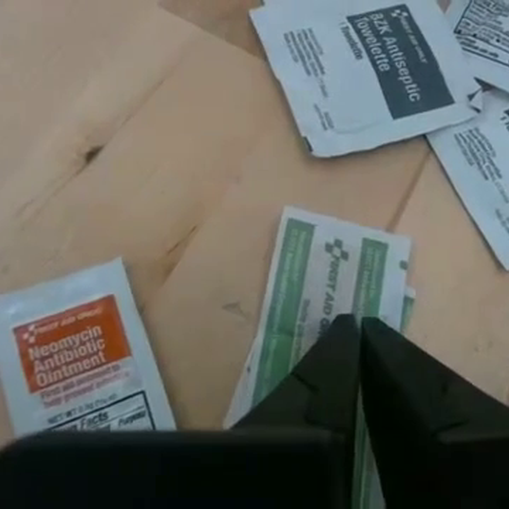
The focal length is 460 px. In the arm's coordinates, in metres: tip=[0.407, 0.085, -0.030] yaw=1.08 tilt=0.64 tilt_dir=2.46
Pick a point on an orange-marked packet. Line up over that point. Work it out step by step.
Orange-marked packet: pixel (79, 375)
Where the gripper would land: (354, 335)
Gap right in the picture ≈ -0.063 m
Gap up in the picture ≈ -0.011 m
Picture right, in the arm's axes = (cos(yaw), sin(yaw)) = (cos(1.08), sin(1.08)) = (0.471, 0.882)
Picture up, in the arm's axes = (-sin(yaw), cos(yaw)) = (-0.882, 0.471)
Move = gap right · picture right + gap up · picture up = -0.063 · (0.471, 0.882) + (-0.011) · (-0.882, 0.471) = (-0.020, -0.061) m
Target = tip + move = (0.407, 0.085) + (-0.020, -0.061) = (0.387, 0.024) m
Distance to move = √((-0.020)² + (-0.061)²) = 0.064 m
Lined up before the move (within 0.02 m)? 0.064 ≥ 0.02, so no
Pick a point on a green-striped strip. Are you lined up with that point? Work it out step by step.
Green-striped strip: pixel (287, 313)
Where the gripper would land: (354, 335)
Gap right in the picture ≈ -0.017 m
Gap up in the picture ≈ 0.004 m
Picture right, in the arm's axes = (cos(yaw), sin(yaw)) = (cos(1.08), sin(1.08)) = (0.471, 0.882)
Picture up, in the arm's axes = (-sin(yaw), cos(yaw)) = (-0.882, 0.471)
Move = gap right · picture right + gap up · picture up = -0.017 · (0.471, 0.882) + 0.004 · (-0.882, 0.471) = (-0.012, -0.013) m
Target = tip + move = (0.407, 0.085) + (-0.012, -0.013) = (0.395, 0.072) m
Distance to move = √((-0.012)² + (-0.013)²) = 0.018 m
Lined up (within 0.02 m)? 0.018 < 0.02, so yes
